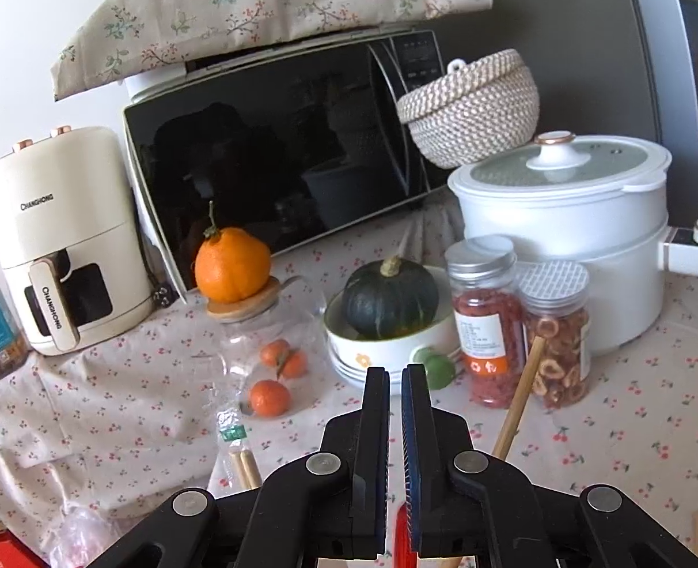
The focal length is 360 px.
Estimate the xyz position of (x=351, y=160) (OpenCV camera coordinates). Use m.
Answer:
(0.001, -0.167, 0.564)

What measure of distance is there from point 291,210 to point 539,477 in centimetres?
42.2

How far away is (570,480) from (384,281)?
0.251m

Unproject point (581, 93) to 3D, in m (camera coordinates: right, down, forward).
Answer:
(0.358, -0.296, 0.546)

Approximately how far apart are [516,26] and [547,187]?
1.544 ft

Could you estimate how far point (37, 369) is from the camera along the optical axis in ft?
1.566

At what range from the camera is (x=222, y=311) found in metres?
0.413

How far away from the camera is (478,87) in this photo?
1.293 ft

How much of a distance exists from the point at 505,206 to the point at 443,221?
0.355 m

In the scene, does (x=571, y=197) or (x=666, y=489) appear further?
(x=571, y=197)

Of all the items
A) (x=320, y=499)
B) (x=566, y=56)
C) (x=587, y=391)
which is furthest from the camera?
(x=566, y=56)

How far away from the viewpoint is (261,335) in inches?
16.83

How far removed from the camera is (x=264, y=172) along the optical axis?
51.5 centimetres

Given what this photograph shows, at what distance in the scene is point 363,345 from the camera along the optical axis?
0.386 m

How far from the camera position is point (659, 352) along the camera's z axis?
333 millimetres

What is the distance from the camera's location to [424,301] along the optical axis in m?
0.412

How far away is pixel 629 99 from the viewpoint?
475 mm

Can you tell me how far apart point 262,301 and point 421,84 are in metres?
0.383

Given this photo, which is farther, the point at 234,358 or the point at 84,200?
the point at 84,200

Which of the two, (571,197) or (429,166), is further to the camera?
(429,166)

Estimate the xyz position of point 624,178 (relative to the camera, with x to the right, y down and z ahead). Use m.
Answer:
(0.218, -0.083, 0.282)

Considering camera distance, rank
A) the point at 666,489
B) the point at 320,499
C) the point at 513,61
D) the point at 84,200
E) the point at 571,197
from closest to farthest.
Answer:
the point at 320,499 → the point at 666,489 → the point at 571,197 → the point at 513,61 → the point at 84,200

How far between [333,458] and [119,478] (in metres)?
0.608
